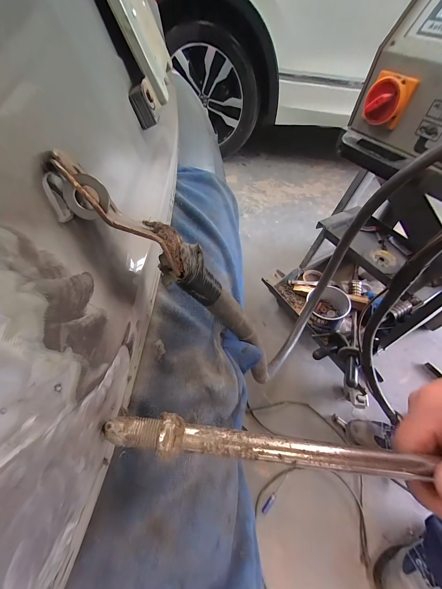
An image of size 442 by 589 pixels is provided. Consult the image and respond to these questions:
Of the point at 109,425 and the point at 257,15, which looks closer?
the point at 109,425

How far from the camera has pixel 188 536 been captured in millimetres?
147

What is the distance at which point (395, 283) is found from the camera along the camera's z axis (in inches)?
18.58

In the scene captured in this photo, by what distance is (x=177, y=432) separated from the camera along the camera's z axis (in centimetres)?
13.1

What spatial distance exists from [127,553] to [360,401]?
0.796 meters

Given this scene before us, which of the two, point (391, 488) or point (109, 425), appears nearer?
point (109, 425)

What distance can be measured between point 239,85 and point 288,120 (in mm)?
370

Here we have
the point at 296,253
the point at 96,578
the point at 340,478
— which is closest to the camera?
the point at 96,578

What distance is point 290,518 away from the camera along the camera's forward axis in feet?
2.063

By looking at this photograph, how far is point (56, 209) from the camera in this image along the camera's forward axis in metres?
0.129

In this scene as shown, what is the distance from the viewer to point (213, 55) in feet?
4.574

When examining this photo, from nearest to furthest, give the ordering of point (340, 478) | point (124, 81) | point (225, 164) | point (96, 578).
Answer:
point (96, 578), point (124, 81), point (340, 478), point (225, 164)

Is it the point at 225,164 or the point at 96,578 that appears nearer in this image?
the point at 96,578

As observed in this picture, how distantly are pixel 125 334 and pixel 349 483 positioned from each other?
0.831 m

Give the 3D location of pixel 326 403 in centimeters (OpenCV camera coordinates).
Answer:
(36.0, 37.0, 80.4)

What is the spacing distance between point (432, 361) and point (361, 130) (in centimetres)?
86.5

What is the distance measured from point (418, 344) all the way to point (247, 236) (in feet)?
2.964

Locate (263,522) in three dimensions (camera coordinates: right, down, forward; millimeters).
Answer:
(111, 595, 618)

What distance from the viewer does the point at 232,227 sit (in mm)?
345

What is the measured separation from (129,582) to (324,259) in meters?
1.012

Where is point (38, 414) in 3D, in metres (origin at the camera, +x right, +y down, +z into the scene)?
(-0.069, 0.046, 0.090)

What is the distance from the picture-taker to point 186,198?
1.101ft

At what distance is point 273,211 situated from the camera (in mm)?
1453
